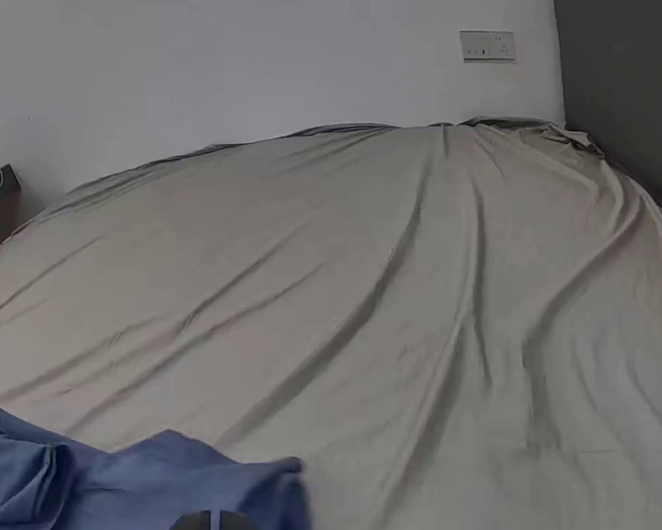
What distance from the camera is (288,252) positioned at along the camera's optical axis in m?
0.630

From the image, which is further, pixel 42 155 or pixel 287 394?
pixel 42 155

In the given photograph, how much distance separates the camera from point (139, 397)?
392 millimetres

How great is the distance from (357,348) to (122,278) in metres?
0.467

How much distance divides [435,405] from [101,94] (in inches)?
60.24

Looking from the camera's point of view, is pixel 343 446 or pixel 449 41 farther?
pixel 449 41

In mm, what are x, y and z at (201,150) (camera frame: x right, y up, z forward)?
(-446, 435, 1376)

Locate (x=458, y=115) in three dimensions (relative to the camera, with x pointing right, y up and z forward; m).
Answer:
(0.441, 0.503, 1.262)

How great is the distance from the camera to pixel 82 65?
3.920 feet

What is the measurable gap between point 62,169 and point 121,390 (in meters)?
1.494

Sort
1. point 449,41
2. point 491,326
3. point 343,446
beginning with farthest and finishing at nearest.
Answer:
point 449,41 > point 491,326 > point 343,446

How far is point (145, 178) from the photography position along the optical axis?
49.42 inches

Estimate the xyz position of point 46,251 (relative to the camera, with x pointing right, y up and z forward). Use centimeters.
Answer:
(-75.5, 7.3, 87.8)

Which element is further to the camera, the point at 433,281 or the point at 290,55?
the point at 290,55

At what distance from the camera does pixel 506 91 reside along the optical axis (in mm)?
1193

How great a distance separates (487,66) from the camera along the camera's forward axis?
116.2cm

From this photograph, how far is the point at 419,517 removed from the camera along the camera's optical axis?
0.862 ft

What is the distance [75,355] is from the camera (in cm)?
47.1

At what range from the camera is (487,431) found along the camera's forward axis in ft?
1.058

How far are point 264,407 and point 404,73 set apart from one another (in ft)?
3.861

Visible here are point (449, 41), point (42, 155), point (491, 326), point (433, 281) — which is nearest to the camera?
point (491, 326)

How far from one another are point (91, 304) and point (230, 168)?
2.146 feet

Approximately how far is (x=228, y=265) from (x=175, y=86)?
0.972 m
